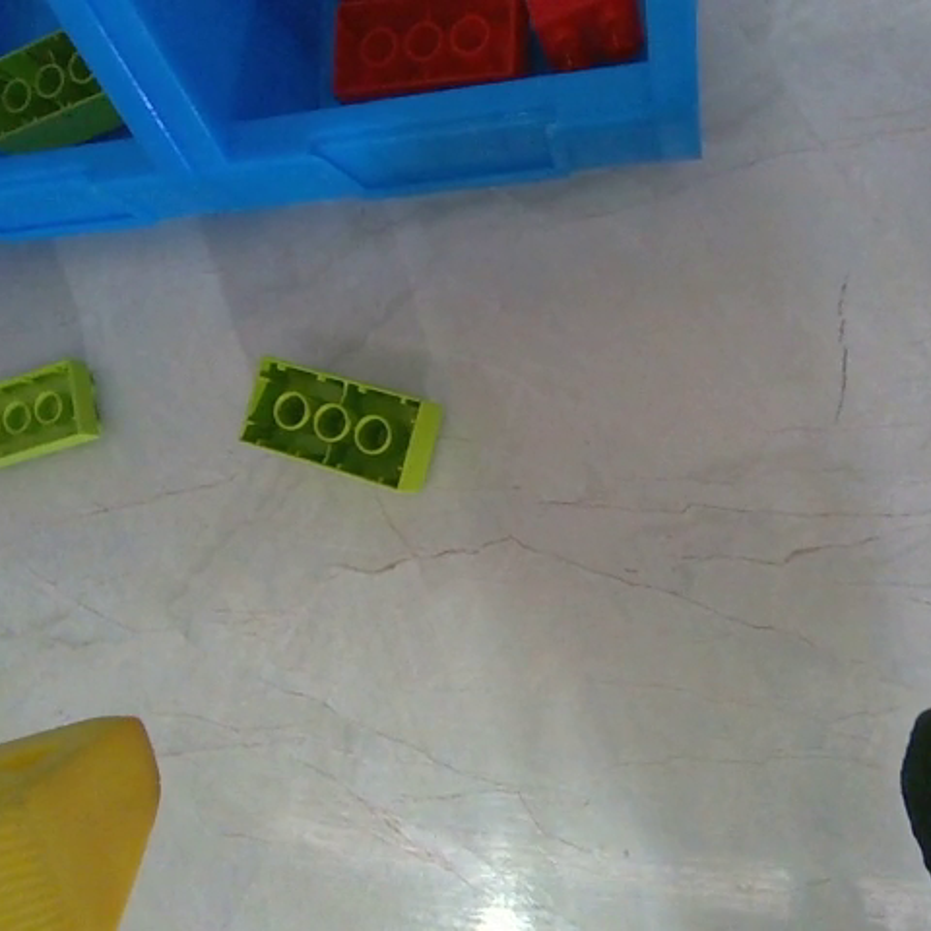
**Given that the lime green brick @ (43, 101) won't move, must the green lego @ (375, 435) go left or right to reach it?**
Left.

**Would the fingertips overshoot the level of the green lego @ (375, 435) were the gripper moved 7.7 centimetres forward along its axis? Answer yes or no.**
No.

**To head to the lime green brick @ (43, 101), should the green lego @ (375, 435) move down or up in the image?**
Up.

